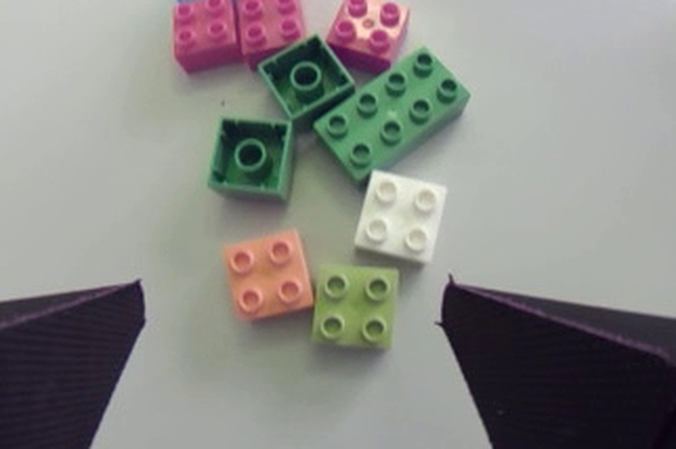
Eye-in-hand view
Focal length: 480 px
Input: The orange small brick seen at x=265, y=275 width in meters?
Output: 0.032
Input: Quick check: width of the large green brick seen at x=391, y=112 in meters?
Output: 0.033
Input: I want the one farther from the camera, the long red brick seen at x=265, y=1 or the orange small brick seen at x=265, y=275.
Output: long red brick
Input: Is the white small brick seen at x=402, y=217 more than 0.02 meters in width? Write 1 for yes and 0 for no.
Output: 1
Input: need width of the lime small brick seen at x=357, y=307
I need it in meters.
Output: 0.030
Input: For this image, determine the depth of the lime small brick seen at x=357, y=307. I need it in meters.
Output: 0.176
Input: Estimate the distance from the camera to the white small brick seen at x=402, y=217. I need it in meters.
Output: 0.182
